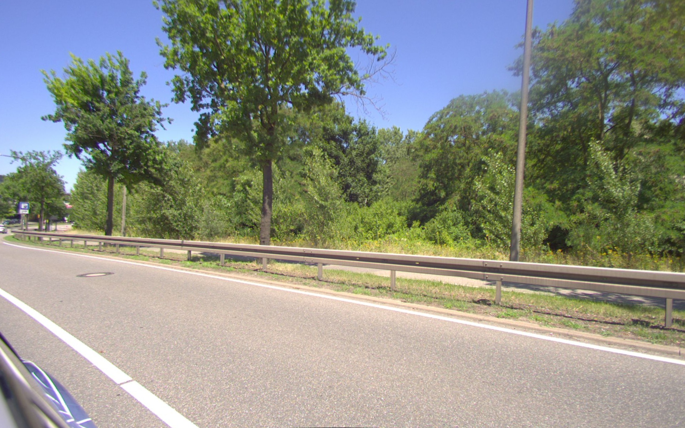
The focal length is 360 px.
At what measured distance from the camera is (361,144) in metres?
29.7

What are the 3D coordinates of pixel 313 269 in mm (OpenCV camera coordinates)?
(-672, 1558, 10067)

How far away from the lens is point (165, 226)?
26136 mm

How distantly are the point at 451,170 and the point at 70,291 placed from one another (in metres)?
20.6

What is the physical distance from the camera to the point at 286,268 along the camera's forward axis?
10.1 metres

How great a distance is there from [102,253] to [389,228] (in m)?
14.0

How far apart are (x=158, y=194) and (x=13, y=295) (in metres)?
18.7

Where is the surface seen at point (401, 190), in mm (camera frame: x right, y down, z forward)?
(7059, -2370, 38950)

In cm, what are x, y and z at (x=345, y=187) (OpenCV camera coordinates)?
(65, -186, 2736)

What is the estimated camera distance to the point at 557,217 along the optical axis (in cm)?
1483

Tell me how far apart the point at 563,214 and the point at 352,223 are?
10.5 metres

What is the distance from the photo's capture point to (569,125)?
49.2ft

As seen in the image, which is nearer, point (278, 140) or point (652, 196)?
point (278, 140)

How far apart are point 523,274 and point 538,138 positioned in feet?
44.9

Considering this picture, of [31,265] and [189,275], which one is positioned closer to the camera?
[189,275]

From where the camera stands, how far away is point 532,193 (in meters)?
14.9

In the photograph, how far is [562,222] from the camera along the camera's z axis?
14248 mm

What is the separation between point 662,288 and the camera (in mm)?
4115

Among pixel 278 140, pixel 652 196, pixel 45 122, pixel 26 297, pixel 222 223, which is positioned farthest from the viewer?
pixel 222 223

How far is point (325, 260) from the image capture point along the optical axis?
299 inches

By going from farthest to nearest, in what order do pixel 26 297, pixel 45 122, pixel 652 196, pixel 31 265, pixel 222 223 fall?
1. pixel 222 223
2. pixel 45 122
3. pixel 652 196
4. pixel 31 265
5. pixel 26 297

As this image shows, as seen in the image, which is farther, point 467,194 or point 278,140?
point 467,194

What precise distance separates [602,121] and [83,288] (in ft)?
65.3
